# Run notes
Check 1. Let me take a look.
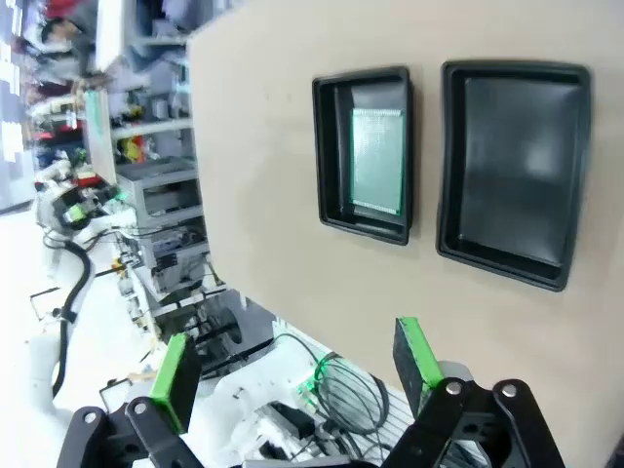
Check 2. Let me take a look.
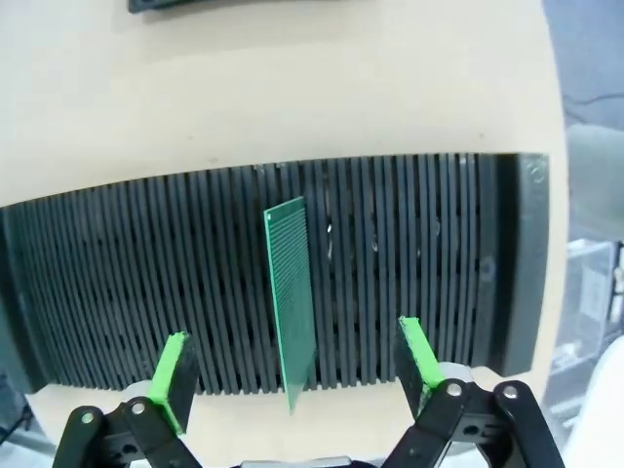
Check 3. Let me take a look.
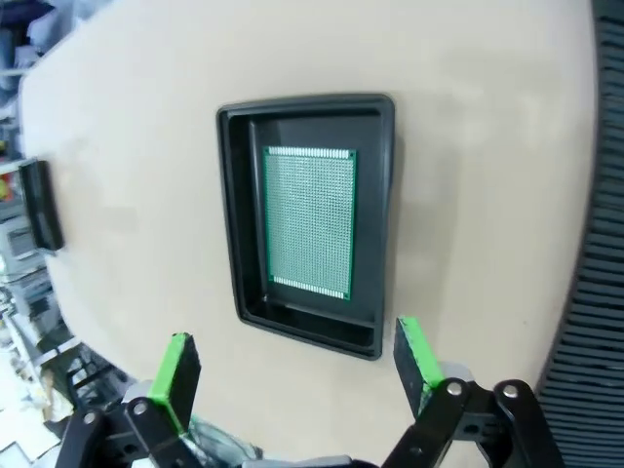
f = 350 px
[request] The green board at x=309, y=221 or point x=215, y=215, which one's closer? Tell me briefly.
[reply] the green board at x=309, y=221
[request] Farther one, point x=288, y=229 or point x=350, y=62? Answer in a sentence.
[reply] Point x=288, y=229 is further.
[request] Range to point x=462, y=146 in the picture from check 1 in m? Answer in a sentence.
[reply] That's 0.31 metres.
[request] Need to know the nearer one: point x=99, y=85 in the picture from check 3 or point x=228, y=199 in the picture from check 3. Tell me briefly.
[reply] Point x=228, y=199 in the picture from check 3, it seems.
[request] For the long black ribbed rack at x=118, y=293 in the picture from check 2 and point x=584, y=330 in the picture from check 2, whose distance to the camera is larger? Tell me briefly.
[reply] point x=584, y=330 in the picture from check 2
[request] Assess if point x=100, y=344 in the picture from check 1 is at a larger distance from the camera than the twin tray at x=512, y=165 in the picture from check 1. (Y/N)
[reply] Y.
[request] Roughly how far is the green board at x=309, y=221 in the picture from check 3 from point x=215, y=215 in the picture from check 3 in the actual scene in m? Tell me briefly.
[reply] About 0.10 metres, straight-line.
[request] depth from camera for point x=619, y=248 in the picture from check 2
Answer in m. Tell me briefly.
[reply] About 1.19 metres from the camera.
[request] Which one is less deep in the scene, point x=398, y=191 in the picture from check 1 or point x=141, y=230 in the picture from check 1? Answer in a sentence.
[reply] Point x=398, y=191 in the picture from check 1 is closer to the camera.
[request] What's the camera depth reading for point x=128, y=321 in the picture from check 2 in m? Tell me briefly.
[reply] Approximately 0.25 metres.
